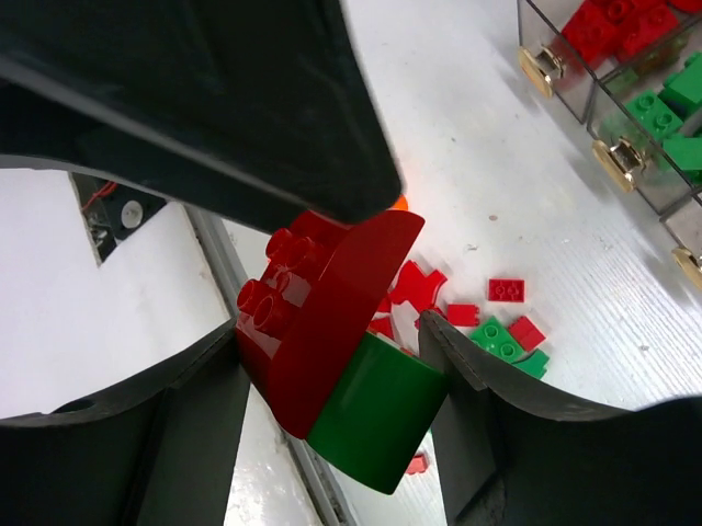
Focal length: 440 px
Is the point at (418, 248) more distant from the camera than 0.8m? No
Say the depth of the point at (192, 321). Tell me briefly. It's roughly 0.42m from the lens.
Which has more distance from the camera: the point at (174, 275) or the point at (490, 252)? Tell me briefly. The point at (174, 275) lies farther out.
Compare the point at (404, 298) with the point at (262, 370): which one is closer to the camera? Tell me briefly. The point at (262, 370) is nearer the lens.
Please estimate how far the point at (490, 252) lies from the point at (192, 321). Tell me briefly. Roughly 0.28m.
